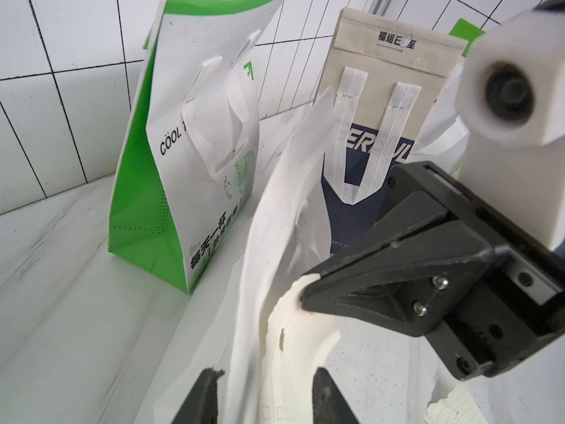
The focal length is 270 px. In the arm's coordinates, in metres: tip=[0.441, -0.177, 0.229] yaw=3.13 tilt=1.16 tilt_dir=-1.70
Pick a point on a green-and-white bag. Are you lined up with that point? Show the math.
Green-and-white bag: at (188, 158)
Spot straight below the gripper: (254, 384)
Error right in the picture ≈ -0.048 m
Error up in the picture ≈ 0.164 m
Picture right, in the arm's axes = (cos(yaw), sin(yaw)) = (cos(3.13), sin(3.13)) = (-1.000, 0.012)
Picture up, in the arm's axes = (-sin(yaw), cos(yaw)) = (-0.012, -1.000)
Move = error right · picture right + error up · picture up = -0.048 · (-1.000, 0.012) + 0.164 · (-0.012, -1.000) = (0.046, -0.165) m
Goal = tip + move = (0.441, -0.177) + (0.046, -0.165) = (0.487, -0.342) m
Distance to move = √(0.046² + (-0.165)²) = 0.171 m
Lined up (within 0.02 m)? 0.171 ≥ 0.02, so no
